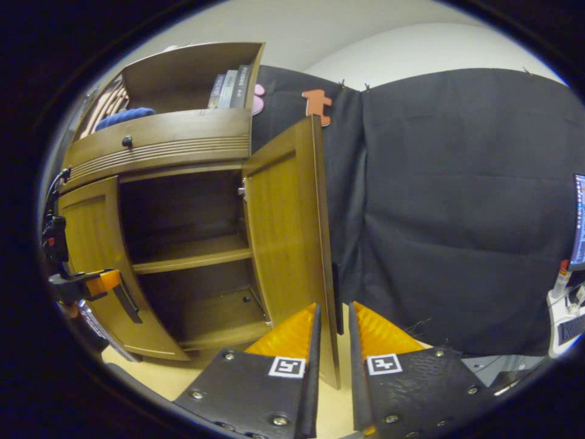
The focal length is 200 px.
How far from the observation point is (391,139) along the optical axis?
79.0 centimetres

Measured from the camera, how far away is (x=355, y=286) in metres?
1.023

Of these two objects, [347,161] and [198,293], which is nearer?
[198,293]

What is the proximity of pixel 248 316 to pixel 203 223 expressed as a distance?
36.0cm

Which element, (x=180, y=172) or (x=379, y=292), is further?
(x=379, y=292)

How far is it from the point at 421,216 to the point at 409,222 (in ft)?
0.216

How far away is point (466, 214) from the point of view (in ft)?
1.711

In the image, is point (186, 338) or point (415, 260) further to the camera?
point (415, 260)

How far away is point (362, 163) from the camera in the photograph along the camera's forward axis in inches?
36.64

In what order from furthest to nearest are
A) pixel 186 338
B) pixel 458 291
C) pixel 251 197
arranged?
pixel 458 291 > pixel 186 338 > pixel 251 197

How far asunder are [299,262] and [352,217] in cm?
82.5

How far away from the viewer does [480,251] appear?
467mm

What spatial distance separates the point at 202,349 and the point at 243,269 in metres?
0.410

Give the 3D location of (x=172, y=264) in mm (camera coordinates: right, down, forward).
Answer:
(-256, 99, 341)

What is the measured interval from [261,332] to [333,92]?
126.8 cm

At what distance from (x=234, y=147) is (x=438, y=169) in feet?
2.475

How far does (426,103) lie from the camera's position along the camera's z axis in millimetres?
593

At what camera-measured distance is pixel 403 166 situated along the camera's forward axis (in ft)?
2.478

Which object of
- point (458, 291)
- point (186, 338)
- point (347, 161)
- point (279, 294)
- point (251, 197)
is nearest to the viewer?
point (279, 294)

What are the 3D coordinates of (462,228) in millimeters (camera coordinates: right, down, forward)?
(644, 34, 536)

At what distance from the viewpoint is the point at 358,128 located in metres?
0.907

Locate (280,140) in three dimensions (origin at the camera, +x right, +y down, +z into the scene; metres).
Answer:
(-0.015, -0.088, 0.179)

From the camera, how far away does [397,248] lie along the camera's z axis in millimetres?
804
